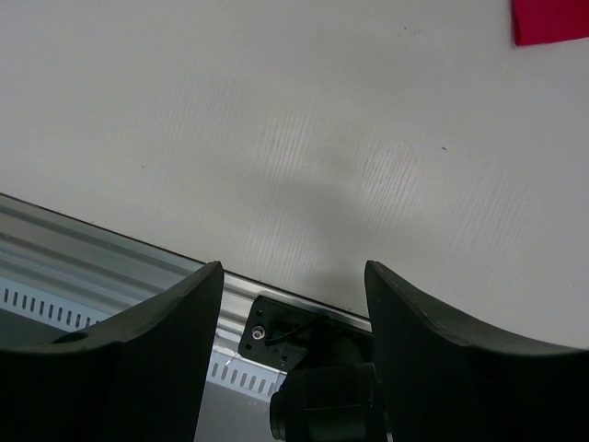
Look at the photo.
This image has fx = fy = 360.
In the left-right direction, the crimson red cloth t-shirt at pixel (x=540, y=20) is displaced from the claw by 20.5 cm to the right.
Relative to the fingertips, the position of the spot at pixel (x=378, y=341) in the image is lower.
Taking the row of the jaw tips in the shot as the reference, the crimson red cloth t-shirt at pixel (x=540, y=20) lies above it.
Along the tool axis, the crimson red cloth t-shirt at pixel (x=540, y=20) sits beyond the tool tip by 23.9 cm.
